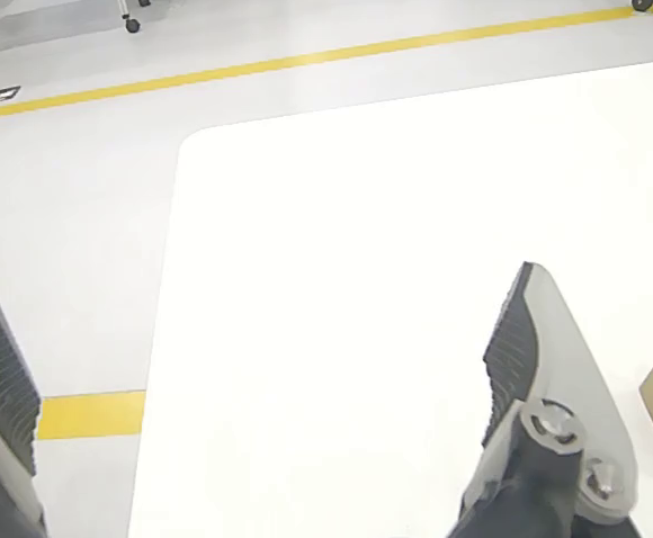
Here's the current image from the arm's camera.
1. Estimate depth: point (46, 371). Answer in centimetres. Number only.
129.6
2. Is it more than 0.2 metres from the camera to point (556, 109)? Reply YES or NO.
YES
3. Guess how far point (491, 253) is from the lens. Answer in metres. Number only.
0.379
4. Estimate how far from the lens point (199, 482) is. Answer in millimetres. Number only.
289
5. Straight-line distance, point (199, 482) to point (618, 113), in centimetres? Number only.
43.5
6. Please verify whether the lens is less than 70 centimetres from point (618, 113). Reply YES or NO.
YES
